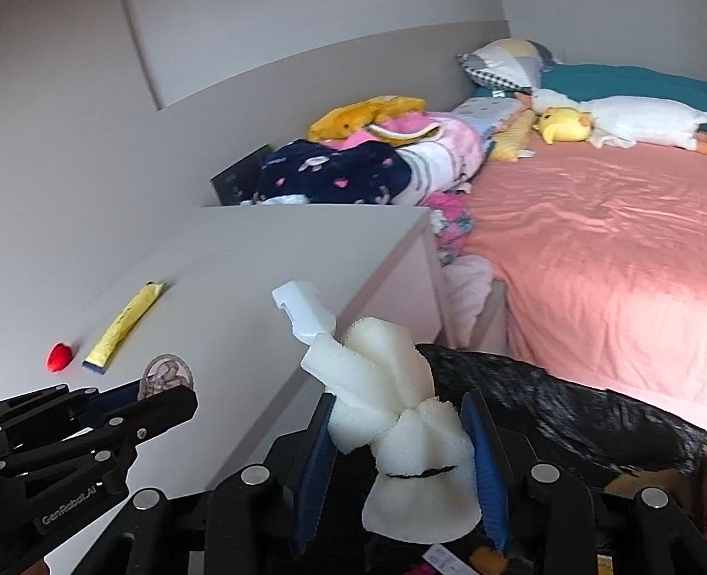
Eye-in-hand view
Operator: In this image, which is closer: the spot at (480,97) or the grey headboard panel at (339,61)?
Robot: The grey headboard panel at (339,61).
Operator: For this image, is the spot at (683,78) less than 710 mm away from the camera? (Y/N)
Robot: N.
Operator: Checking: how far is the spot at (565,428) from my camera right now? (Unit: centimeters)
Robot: 28.4 cm.
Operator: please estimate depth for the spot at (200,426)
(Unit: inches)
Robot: 10.2 in.
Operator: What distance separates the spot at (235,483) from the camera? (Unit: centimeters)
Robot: 7.3 cm.
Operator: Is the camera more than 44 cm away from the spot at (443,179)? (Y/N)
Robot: Y.
